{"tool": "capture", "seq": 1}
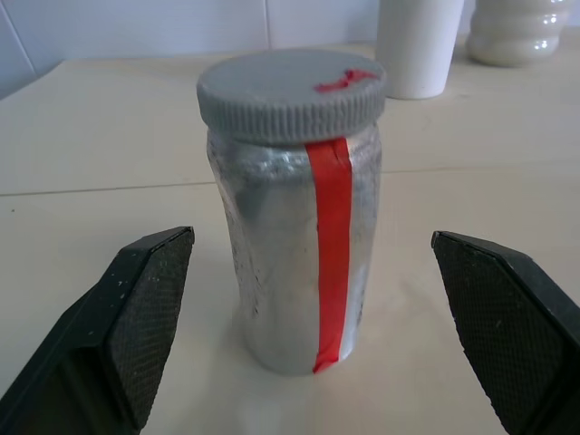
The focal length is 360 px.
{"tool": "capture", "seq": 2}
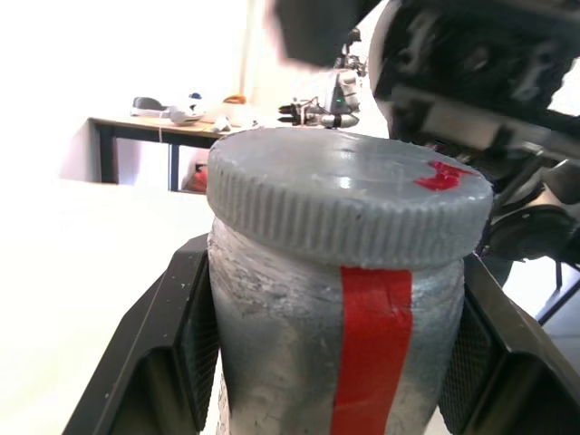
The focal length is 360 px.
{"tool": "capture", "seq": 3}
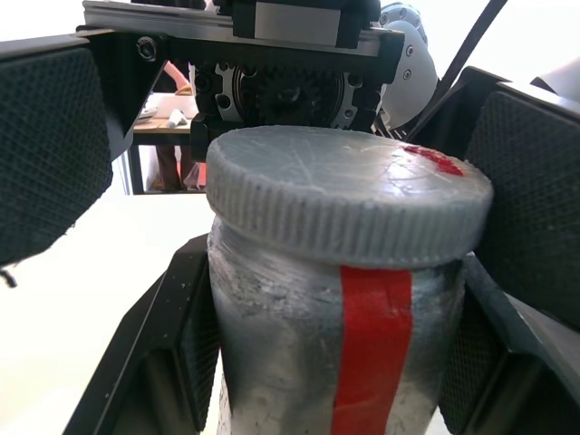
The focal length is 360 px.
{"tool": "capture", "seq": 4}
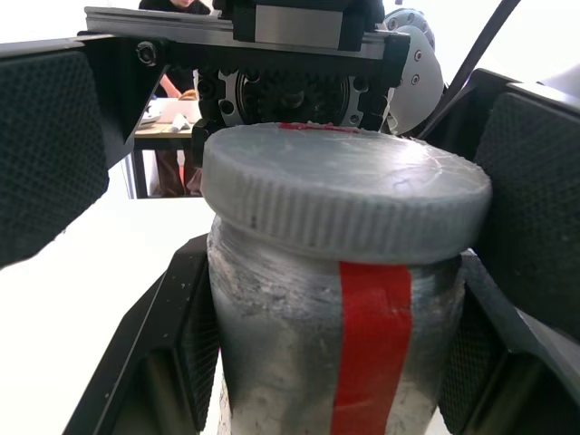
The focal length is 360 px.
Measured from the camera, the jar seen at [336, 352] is 6 cm away.
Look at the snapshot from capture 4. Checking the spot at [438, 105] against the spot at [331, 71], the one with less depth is the spot at [331, 71].
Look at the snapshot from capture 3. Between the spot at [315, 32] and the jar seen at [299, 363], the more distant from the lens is the spot at [315, 32].
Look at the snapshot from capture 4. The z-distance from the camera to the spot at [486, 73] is 7 cm.
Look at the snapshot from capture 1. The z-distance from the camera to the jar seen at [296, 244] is 10 cm.
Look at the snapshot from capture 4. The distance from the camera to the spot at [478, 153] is 7 cm.
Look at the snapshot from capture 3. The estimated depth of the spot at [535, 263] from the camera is 6 cm.
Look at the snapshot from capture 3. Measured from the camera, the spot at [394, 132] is 23 cm away.
